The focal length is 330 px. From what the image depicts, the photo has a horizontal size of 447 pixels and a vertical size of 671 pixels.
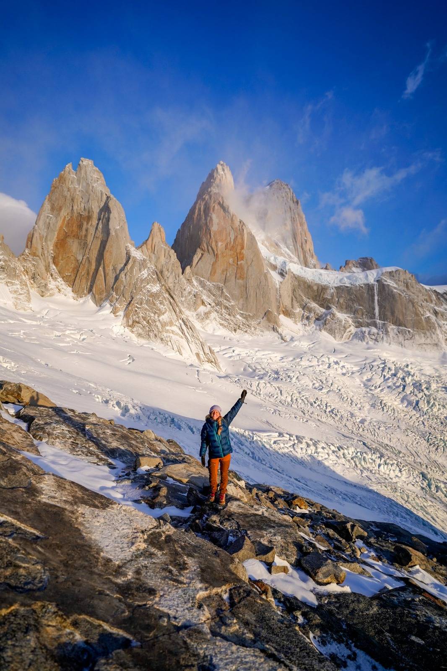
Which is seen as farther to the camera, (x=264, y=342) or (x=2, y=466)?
(x=264, y=342)

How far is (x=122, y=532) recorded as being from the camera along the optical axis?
3.91m

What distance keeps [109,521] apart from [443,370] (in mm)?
55472

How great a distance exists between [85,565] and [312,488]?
1905 centimetres

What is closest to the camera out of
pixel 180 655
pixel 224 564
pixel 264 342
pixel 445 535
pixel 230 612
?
pixel 180 655

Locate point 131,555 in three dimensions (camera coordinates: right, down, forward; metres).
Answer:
(-0.97, 2.34, 3.55)

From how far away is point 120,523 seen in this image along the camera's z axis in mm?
4102

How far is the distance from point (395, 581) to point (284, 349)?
46.0m

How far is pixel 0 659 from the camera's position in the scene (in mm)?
1887

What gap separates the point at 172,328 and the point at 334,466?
2416 cm

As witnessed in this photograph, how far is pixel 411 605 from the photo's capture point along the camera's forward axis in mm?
4531

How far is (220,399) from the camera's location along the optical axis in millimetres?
28719

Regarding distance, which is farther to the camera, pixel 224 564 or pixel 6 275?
pixel 6 275

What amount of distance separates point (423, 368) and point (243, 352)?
25767 millimetres

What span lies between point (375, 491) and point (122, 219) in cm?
4611

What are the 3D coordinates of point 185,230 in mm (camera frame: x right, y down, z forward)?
(-8809, -24021, 76750)

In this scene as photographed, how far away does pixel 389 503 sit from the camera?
22.8m

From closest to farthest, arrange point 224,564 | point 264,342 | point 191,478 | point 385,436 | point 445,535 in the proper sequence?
1. point 224,564
2. point 191,478
3. point 445,535
4. point 385,436
5. point 264,342

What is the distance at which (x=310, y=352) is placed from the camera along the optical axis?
51.3 m

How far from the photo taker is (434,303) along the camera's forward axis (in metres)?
71.6

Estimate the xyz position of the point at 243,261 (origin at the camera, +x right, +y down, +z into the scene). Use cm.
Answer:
(405, -1504, 6794)

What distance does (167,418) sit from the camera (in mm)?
19953

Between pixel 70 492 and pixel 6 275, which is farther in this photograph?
pixel 6 275
